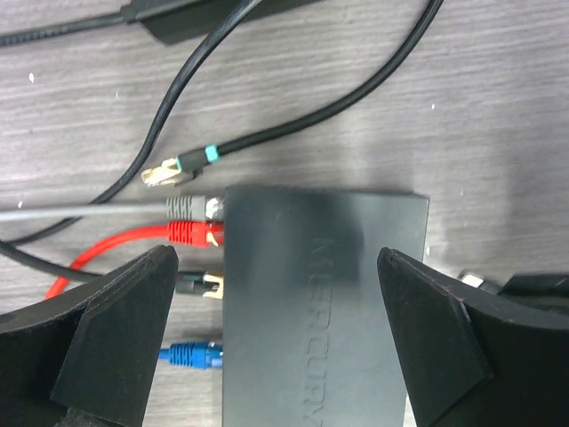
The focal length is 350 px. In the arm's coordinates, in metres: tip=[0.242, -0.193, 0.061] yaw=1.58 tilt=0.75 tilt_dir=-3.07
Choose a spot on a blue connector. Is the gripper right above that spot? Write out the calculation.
Blue connector: at (192, 355)
Going straight down, the gripper lands at: (280, 246)
Error right in the image ≈ -0.050 m
Error up in the image ≈ -0.067 m
Image right, in the arm's axes = (cos(yaw), sin(yaw)) = (cos(1.58), sin(1.58)) = (-0.009, 1.000)
Image up, in the arm's axes = (-sin(yaw), cos(yaw)) = (-1.000, -0.009)
Move = error right · image right + error up · image up = -0.050 · (-0.009, 1.000) + (-0.067) · (-1.000, -0.009) = (0.067, -0.049) m
New position = tip + move = (0.242, -0.193) + (0.067, -0.049) = (0.309, -0.242) m
Distance to move = √(0.067² + (-0.049)²) = 0.083 m
Lined up (within 0.02 m)? 0.083 ≥ 0.02, so no
